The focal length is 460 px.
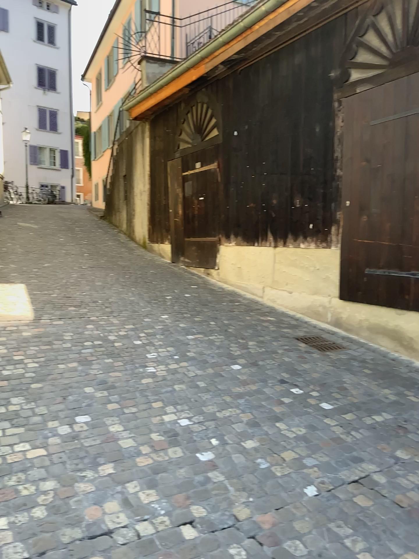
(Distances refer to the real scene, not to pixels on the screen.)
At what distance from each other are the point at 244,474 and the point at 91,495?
84 cm

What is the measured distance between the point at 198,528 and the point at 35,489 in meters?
0.87

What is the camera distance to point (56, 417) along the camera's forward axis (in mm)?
3100

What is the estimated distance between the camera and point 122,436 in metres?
2.92

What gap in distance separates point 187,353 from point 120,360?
664mm

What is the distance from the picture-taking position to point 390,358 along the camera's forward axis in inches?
190

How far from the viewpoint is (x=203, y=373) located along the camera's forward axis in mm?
4023

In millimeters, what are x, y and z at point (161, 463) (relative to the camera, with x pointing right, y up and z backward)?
(-281, -1065, -2676)

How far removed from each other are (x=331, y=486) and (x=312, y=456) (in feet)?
0.97

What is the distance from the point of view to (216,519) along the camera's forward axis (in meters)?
2.24

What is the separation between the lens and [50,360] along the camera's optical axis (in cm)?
402

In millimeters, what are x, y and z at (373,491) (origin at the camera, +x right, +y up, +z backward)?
(896, -1174, -2559)

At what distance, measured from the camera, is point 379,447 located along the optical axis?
3.02m

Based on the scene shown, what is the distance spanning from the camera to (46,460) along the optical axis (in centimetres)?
262

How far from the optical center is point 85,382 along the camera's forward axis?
12.0 feet

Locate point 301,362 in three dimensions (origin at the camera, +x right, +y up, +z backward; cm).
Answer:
(87, -81, -447)

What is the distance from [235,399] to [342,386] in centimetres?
101
